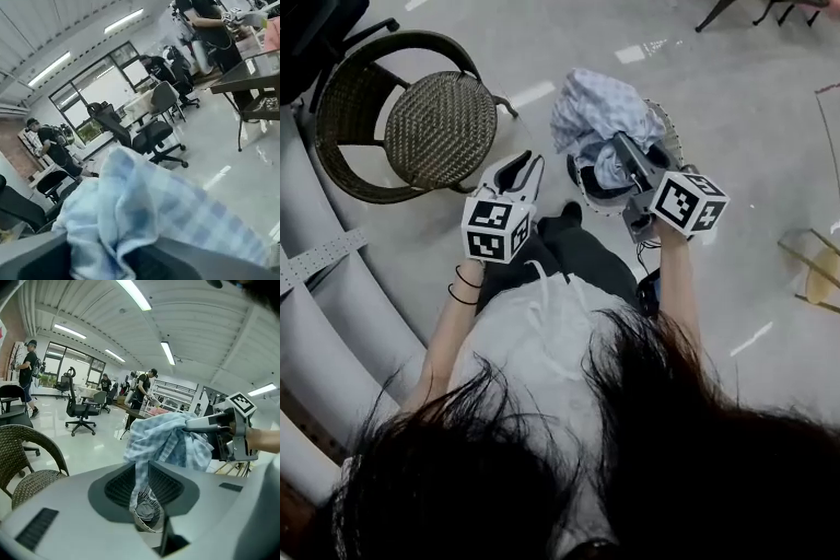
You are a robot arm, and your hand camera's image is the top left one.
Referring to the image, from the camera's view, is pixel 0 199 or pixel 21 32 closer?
pixel 0 199

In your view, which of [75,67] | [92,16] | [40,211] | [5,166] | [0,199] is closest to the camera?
[0,199]

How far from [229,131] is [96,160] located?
11.013ft

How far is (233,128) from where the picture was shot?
1.732 m

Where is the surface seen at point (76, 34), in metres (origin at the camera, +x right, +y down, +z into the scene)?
(-1.297, -2.443, 2.920)

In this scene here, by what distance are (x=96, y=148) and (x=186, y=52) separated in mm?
4546

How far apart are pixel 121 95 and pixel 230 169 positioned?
4.269m

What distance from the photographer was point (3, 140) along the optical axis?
2.434 metres

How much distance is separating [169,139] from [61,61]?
2.859 metres

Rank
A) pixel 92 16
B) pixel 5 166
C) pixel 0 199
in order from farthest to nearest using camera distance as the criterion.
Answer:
pixel 92 16 → pixel 5 166 → pixel 0 199

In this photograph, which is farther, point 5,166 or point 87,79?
point 87,79

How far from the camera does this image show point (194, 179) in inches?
55.44

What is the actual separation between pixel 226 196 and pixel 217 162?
44.1cm

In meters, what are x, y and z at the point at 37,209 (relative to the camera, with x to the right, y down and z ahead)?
(-0.931, 0.657, 1.111)

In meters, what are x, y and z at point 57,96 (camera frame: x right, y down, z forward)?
(-2.571, -1.465, 4.313)

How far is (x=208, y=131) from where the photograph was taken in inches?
79.12

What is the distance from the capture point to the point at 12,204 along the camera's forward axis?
0.875 m

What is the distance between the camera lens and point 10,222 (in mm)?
1057

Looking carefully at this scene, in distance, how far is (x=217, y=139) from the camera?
69.00 inches

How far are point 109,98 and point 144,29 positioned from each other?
2.717 metres

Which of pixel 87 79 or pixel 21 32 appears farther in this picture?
pixel 87 79

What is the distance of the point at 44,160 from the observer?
10.438 feet

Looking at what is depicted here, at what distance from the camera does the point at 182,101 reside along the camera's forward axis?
3.306 metres
